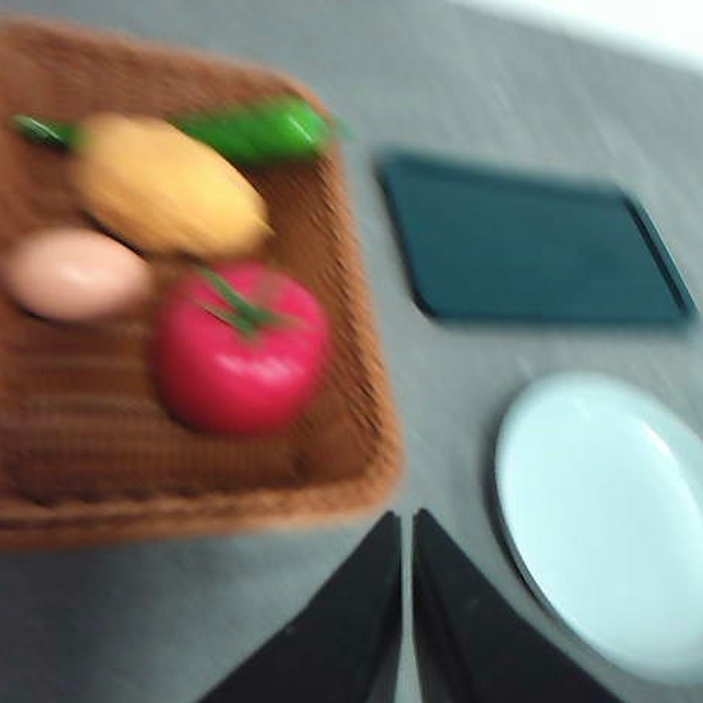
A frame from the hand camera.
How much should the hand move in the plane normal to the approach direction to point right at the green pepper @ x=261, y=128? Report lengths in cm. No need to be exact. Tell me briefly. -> Move 8 cm left and 6 cm up.
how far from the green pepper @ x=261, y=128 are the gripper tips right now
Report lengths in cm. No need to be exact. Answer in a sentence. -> The gap between the jaw tips and the green pepper @ x=261, y=128 is about 33 cm.
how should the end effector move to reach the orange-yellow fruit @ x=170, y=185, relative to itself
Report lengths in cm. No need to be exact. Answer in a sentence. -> I can touch the orange-yellow fruit @ x=170, y=185 with my fingertips by moving 12 cm left, 3 cm up and 25 cm forward.
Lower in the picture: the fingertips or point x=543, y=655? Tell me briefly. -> In the picture, point x=543, y=655 appears lower than the fingertips.
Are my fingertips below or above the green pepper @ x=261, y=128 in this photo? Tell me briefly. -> The fingertips appear below the green pepper @ x=261, y=128 in the photo.
